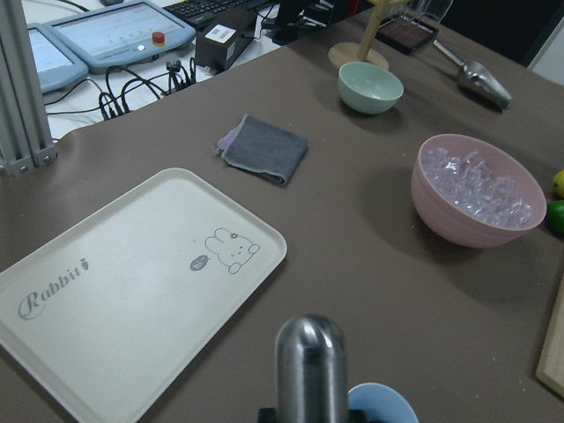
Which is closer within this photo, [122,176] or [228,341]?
[228,341]

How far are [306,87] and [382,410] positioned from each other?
64.5cm

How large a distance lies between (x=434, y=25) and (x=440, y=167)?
0.76 m

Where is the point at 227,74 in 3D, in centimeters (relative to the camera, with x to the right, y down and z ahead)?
(-10.9, -27.9, 81.9)

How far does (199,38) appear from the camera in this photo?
3.146ft

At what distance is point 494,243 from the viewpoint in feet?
1.90

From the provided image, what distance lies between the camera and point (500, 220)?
61.4 centimetres

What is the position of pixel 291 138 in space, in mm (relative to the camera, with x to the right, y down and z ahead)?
(15, -130, 709)

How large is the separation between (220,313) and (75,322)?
154mm

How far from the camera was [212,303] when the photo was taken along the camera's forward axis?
483 millimetres

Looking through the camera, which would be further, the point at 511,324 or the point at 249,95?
the point at 249,95

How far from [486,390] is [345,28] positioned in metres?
0.93

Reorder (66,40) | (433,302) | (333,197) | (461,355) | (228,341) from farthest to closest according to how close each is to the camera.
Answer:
1. (66,40)
2. (333,197)
3. (433,302)
4. (461,355)
5. (228,341)

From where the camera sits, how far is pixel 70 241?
0.49 meters

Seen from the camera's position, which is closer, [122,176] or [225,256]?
[225,256]

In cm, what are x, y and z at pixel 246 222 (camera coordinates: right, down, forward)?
(-5.1, 1.2, 57.6)

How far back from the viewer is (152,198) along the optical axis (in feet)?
1.86

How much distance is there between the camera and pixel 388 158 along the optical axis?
29.59 inches

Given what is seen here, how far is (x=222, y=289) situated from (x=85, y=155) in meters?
0.29

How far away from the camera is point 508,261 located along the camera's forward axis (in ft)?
2.10

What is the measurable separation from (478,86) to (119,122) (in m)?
0.80

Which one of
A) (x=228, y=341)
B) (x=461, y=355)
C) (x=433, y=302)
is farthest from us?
(x=433, y=302)

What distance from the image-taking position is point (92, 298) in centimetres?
45.6
